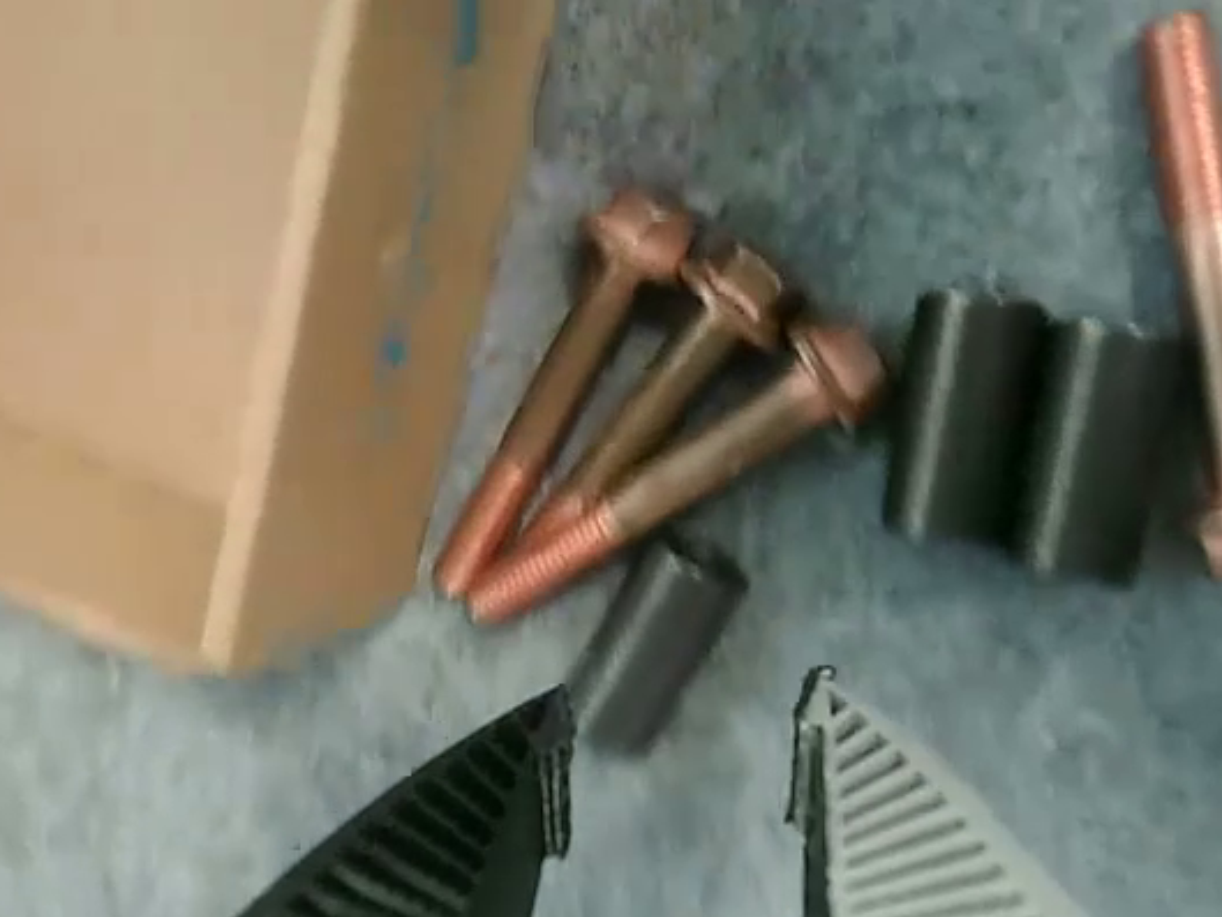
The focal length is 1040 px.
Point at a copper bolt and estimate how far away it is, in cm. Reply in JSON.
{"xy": [641, 236], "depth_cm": 15.6}
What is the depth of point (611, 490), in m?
0.166
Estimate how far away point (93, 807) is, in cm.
22.8
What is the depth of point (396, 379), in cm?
16.4
